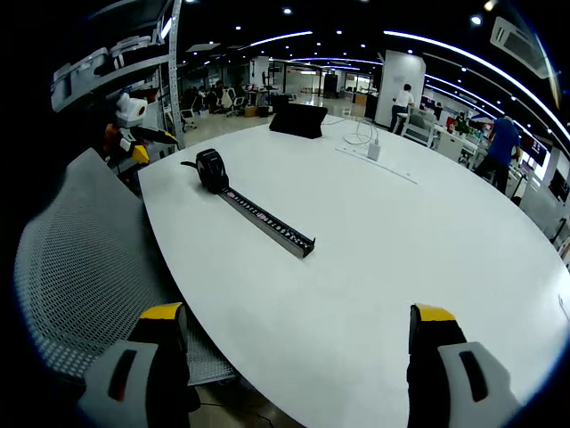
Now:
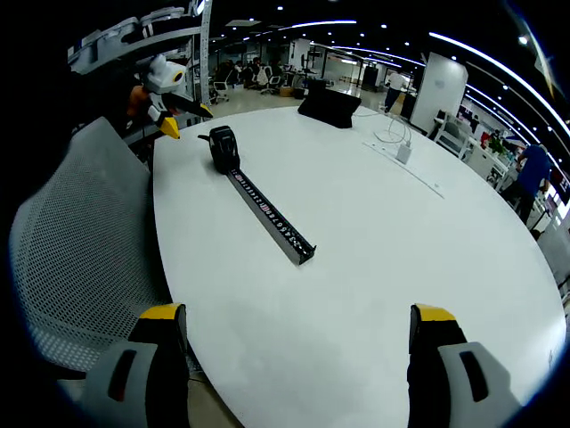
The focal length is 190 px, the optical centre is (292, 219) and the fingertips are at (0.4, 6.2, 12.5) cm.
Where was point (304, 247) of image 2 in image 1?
[304, 242]
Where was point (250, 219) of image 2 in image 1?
[249, 228]
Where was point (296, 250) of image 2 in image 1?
[298, 245]
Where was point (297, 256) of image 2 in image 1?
[300, 251]
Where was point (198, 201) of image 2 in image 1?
[196, 219]
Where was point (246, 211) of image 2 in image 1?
[243, 222]
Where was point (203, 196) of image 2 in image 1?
[199, 215]
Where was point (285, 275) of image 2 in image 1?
[289, 270]
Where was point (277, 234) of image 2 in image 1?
[278, 236]
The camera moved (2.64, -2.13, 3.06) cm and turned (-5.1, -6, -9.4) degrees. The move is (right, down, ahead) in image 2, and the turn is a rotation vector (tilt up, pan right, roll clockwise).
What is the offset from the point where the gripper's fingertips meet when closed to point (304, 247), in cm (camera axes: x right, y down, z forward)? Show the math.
In image 1: (304, 242)
Lens distortion: small
With the camera's turn undone = (304, 242) rotated by (5.1, 6, 9.4) degrees = (321, 228)
Parallax in y = 228 - 247 = -19 px
Pixels from centre = 228 - 219 = 9 px
Depth = (focal length * move down - pixels from centre * move ahead) / parallax = (190 * (-2.13) - 9 * 3.06) / (-19) = (-404.7 - 27.54) / (-19) = -432.24 / (-19) = 22.7 cm
Right of the camera = (x - centre x) * depth / focal length = (304 - 292) * 22.7 / 190 = 1.4 cm
Down from the camera = (y - centre y) * depth / focal length = (247 - 219) * 22.7 / 190 = 3.3 cm
Offset = (right, down, depth) - fingertips = (1.4, 3.3, 22.7) - (0.4, 6.2, 12.5) = (1.0, -2.9, 10.2) cm
Between the fingers? no
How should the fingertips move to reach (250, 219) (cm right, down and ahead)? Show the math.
In image 1: (249, 228)
Lens distortion: small
With the camera's turn undone = (249, 228) rotated by (5.1, 6, 9.4) degrees = (270, 206)
Parallax in x = 270 - 250 = 20 px
Pixels from centre = 270 - 292 = -22 px
Depth = (focal length * move right - pixels from centre * move ahead) / parallax = (190 * 2.64 - (-22) * 3.06) / 20 = (501.6 - (-67.32)) / 20 = 568.92 / 20 = 28.4 cm
Right of the camera = (x - centre x) * depth / focal length = (250 - 292) * 28.4 / 190 = -6.3 cm
Down from the camera = (y - centre y) * depth / focal length = (219 - 219) * 28.4 / 190 = 0.0 cm
Offset = (right, down, depth) - fingertips = (-6.3, 0.0, 28.4) - (0.4, 6.2, 12.5) = (-6.7, -6.2, 15.9) cm
Between the fingers? no
